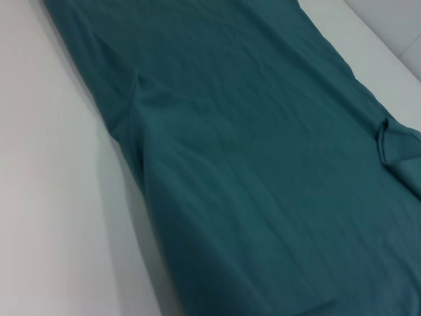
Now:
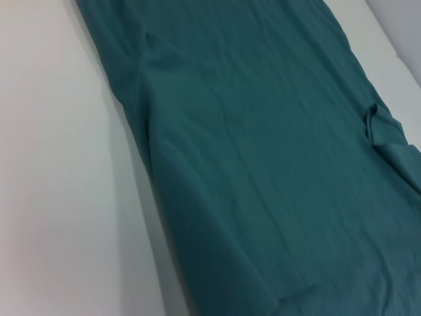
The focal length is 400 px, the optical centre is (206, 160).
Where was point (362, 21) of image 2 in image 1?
[405, 86]
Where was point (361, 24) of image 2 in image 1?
[405, 90]
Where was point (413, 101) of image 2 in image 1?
out of view
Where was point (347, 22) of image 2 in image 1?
[391, 92]
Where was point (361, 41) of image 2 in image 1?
[410, 110]
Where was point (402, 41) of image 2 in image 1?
out of view
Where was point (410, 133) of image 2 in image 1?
out of view
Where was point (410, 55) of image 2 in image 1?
out of view
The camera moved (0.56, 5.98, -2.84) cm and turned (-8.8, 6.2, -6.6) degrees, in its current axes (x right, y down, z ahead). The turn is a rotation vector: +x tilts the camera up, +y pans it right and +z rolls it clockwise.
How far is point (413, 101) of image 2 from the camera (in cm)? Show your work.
In image 1: out of view, so can't triangulate
Depth by eye: about 78.4 cm
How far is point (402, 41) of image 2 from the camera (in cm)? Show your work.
In image 1: out of view, so can't triangulate
Depth by eye: about 93.1 cm
